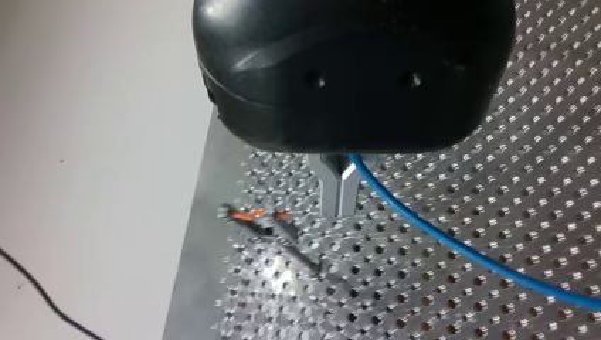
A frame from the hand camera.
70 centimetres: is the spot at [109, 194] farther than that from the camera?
Yes.

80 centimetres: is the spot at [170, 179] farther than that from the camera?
Yes.

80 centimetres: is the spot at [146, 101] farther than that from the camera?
Yes.

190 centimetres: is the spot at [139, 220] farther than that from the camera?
No.

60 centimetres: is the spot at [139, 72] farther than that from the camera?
Yes.

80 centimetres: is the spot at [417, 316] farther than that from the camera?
No.

